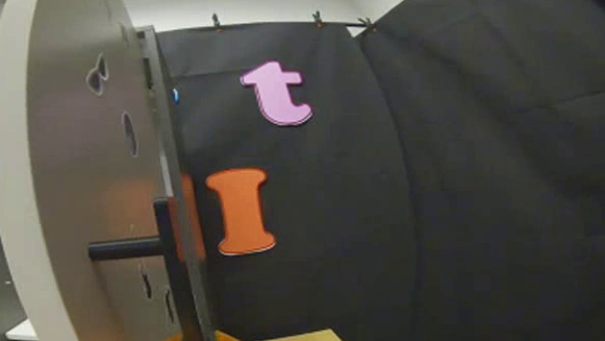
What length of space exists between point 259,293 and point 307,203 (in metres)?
0.332

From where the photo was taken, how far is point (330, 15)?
109.7 cm

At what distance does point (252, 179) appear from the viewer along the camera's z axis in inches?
35.33

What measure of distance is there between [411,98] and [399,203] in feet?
1.281

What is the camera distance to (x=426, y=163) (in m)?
0.962

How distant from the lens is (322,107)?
98.0 centimetres

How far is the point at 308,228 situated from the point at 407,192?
0.371m

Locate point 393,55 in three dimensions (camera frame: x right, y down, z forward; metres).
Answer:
(0.359, -0.459, 0.982)

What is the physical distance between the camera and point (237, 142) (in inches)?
35.50

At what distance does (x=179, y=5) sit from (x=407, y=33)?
0.832 m

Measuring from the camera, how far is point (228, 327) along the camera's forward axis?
0.833 m

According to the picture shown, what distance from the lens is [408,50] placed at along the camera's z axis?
36.81 inches

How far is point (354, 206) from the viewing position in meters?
0.962

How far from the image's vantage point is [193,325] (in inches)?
4.17

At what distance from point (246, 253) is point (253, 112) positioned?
1.552 ft

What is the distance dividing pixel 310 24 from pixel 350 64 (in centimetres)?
21.9

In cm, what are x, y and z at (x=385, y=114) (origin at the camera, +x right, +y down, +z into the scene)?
(29.7, -22.1, 101.8)

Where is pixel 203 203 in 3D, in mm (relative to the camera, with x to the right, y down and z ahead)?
(-279, 106, 856)
